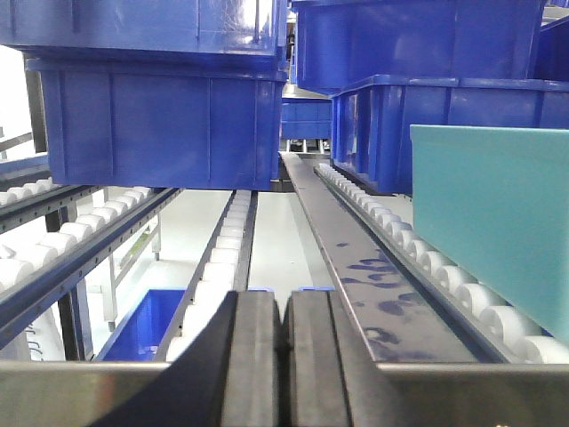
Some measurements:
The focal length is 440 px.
Find the difference in distance from the camera, point (418, 315) versus point (312, 325). -> Estimated 14.5 cm.
How far into the scene is point (151, 22), counting from the camera? -> About 51.1 cm.
For this image, determine the depth of point (214, 147). -> Looks like 63.1 cm.
In this picture, how far from the camera is point (565, 149)? -> 20.9 cm from the camera.
Which is nearer to the camera, would you say: point (107, 86) or point (270, 299)? -> Looks like point (270, 299).
Work out how far point (270, 299) is from point (107, 86). -> I'd say 57.3 cm.
